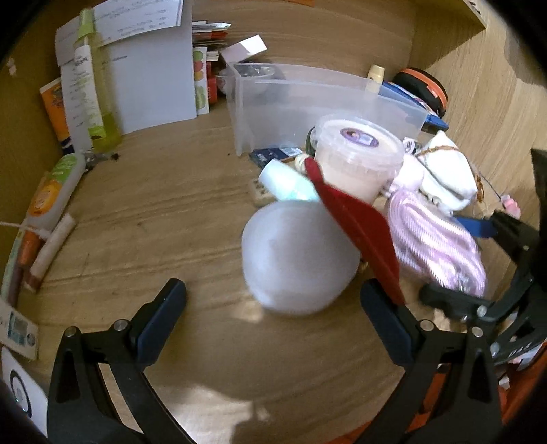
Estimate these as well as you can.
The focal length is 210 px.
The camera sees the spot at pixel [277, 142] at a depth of 20.1 cm.
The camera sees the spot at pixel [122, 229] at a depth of 13.2 cm.
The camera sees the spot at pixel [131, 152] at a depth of 19.8 cm.
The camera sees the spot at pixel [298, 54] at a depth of 32.8 cm.
